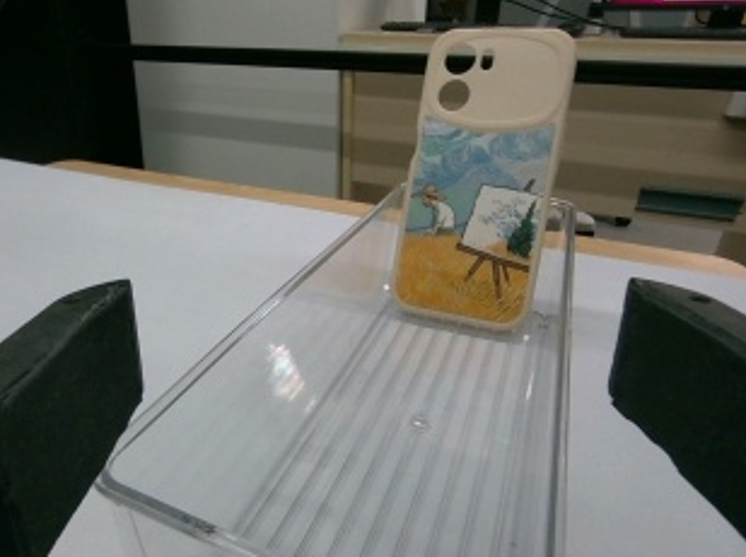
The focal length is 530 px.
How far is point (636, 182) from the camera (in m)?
1.304
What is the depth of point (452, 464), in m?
0.209
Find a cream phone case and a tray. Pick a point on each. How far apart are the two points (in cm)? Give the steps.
Cream phone case: at (496, 97), depth ~ 29.2 cm
Tray: at (358, 435), depth ~ 22.3 cm
Gap across the image ~ 18.5 cm
Depth gap = 29.2 - 22.3 = 6.9 cm
Total distance = sqrt(gap across the image**2 + depth gap**2) = sqrt(18.5**2 + 6.9**2) = 19.7 cm
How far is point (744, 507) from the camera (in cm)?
7.0
